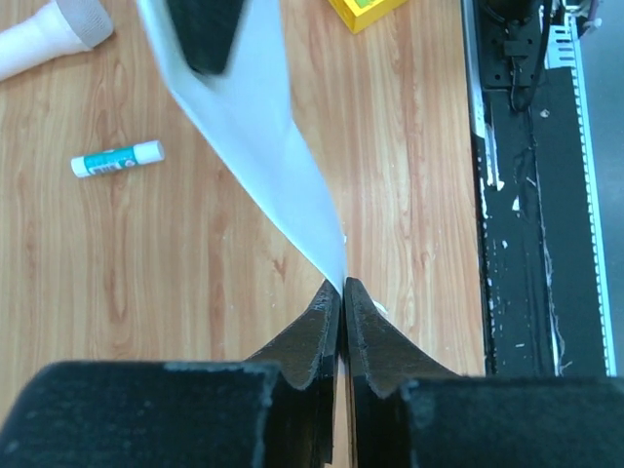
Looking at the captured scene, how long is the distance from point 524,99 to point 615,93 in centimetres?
11.1

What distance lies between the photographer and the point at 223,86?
0.373 feet

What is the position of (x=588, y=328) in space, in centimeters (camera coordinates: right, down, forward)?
(28.7, 9.8, 41.1)

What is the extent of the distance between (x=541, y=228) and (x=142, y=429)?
1.531 feet

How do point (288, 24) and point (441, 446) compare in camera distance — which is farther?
point (288, 24)

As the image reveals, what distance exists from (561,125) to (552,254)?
142 millimetres

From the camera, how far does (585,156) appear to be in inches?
16.98

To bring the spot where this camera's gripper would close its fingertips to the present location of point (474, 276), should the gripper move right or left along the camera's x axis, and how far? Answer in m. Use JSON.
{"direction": "right", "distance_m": 0.156}

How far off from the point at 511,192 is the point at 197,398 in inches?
17.96

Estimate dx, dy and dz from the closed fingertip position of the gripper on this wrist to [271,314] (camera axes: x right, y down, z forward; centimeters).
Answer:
(-5.0, 6.0, 26.9)

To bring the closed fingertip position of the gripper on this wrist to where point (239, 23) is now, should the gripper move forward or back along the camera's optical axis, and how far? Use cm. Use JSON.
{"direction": "back", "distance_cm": 4.5}

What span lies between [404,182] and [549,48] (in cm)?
22.8

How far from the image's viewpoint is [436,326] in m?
0.42

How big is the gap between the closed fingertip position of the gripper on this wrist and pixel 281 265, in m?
0.28

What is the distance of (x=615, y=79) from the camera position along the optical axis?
44.1 cm

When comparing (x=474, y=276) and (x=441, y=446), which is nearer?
(x=441, y=446)

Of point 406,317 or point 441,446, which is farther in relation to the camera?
point 406,317

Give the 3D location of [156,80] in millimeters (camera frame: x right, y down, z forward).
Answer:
(-157, -156, 442)

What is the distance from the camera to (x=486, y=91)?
1.445ft

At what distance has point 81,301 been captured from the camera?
42.0 centimetres

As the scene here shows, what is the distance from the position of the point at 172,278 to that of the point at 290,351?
1.192 feet

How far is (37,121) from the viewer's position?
0.44 m

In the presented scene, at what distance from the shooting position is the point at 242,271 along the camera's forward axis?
1.386 feet

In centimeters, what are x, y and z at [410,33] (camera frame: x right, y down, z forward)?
(10.7, -21.7, 44.8)

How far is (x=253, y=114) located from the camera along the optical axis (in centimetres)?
12.5
